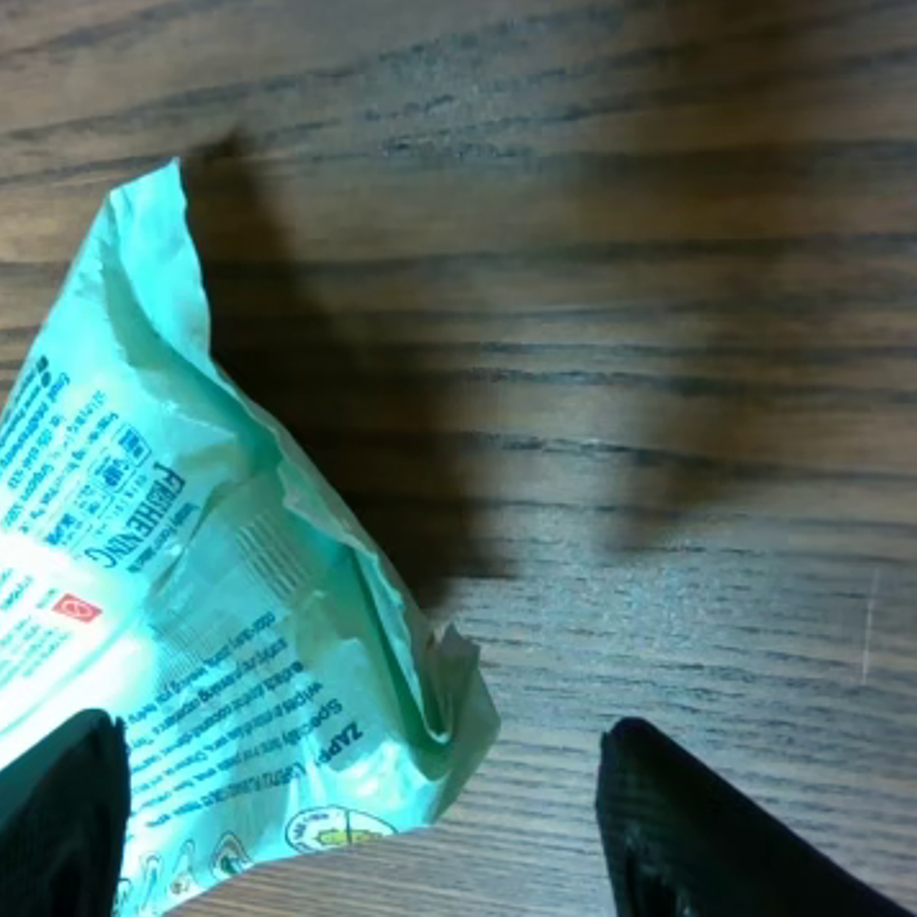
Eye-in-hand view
> If I want the fingers aimed exactly at the pale green packet, how do I shift them without going forward?
Go 25 mm to the left and 15 mm up.
> How far forward is the pale green packet, measured from the fingertips along where the gripper points?
Around 11 mm forward.
